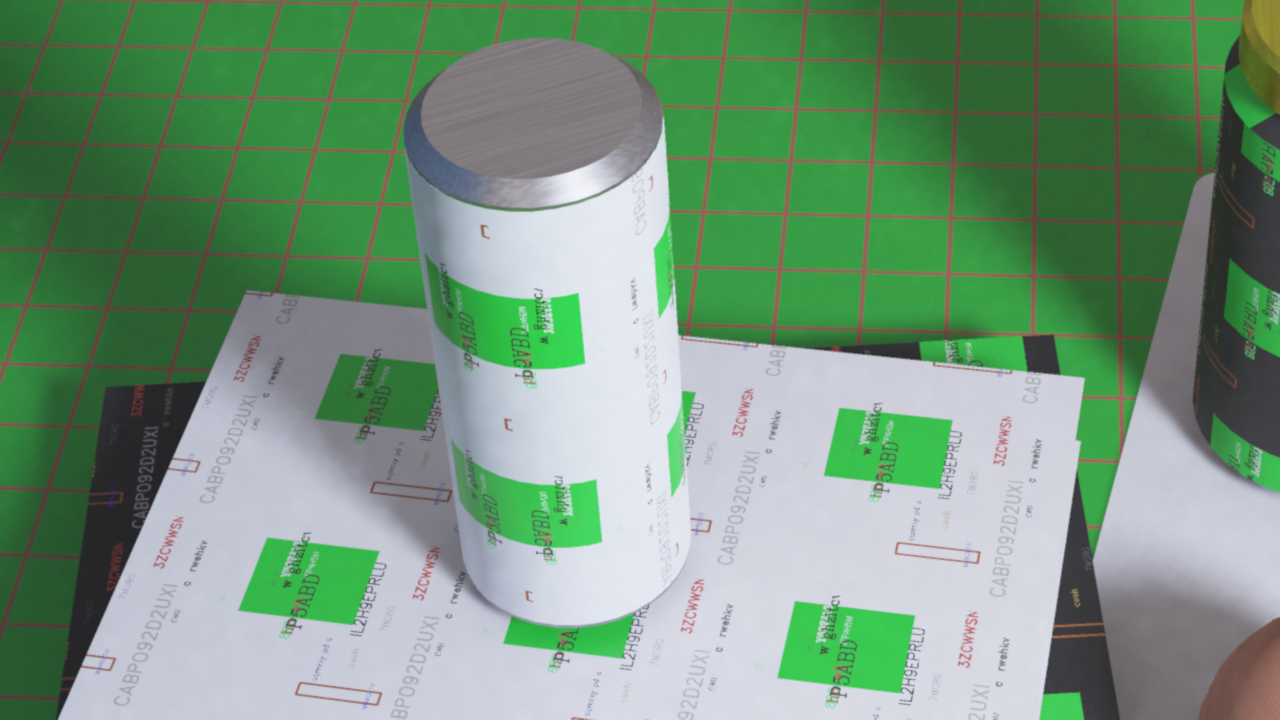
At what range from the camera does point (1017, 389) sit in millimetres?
744

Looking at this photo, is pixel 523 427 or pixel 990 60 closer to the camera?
pixel 523 427

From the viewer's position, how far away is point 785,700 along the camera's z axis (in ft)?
2.225

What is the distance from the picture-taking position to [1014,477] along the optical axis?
0.723 m

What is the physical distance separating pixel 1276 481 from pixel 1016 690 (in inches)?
4.87

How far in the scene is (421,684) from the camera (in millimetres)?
687

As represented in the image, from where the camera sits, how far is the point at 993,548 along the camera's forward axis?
0.707m

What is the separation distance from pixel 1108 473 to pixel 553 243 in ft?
0.743

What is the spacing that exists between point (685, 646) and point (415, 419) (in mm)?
100

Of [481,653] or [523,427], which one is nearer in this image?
[523,427]

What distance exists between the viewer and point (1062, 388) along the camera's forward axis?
743 mm

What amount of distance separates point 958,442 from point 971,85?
19.6 cm

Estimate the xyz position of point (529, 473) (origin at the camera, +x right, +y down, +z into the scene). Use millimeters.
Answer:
(-24, 24, 658)

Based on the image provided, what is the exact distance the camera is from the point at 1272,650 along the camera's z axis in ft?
2.164

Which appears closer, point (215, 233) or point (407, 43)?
point (215, 233)

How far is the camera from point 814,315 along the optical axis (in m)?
0.832

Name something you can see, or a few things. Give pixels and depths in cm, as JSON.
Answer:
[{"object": "can", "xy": [554, 326], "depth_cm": 62.7}]

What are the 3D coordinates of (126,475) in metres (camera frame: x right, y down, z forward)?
(-0.129, 0.029, 0.772)
